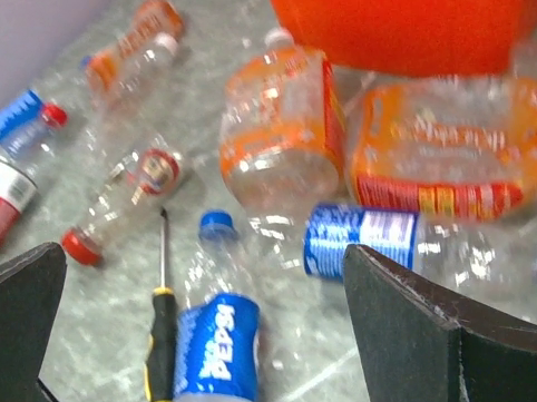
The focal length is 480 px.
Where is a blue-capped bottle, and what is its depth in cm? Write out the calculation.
Location: (218, 319)
Opposite edges: (178, 336), (257, 337)
Size in the image = √((257 - 178)² + (337 - 336)²) = 79 px
Actual size ≈ 6.0 cm
Depth = focal length × actual size / size in the image = 480 × 6.0 / 79 = 36.5 cm
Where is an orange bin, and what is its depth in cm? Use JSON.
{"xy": [416, 1], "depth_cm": 39.6}
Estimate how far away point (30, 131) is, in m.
0.603
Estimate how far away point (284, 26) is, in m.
0.522
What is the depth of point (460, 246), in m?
0.316
